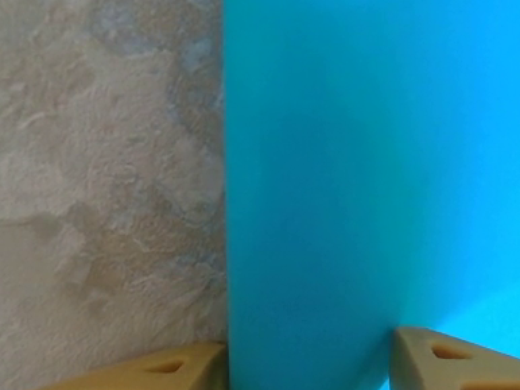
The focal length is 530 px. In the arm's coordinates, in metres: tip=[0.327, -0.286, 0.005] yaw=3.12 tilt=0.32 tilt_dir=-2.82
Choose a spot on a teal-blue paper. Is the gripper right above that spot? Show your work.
Teal-blue paper: at (470, 26)
Spot straight below the gripper: (300, 353)
Gap right in the image ≈ 0.023 m
Gap up in the image ≈ 0.057 m
Image right, in the arm's axes = (cos(yaw), sin(yaw)) = (cos(3.12), sin(3.12)) = (-1.000, 0.022)
Image up, in the arm's axes = (-sin(yaw), cos(yaw)) = (-0.022, -1.000)
Move = gap right × image right + gap up × image up = 0.023 × (-1.000, 0.022) + 0.057 × (-0.022, -1.000) = (-0.024, -0.056) m
New position = tip + move = (0.327, -0.286) + (-0.024, -0.056) = (0.303, -0.342) m
Length of the move = √((-0.024)² + (-0.056)²) = 0.061 m
Lined up (within 0.02 m)? 0.061 ≥ 0.02, so no
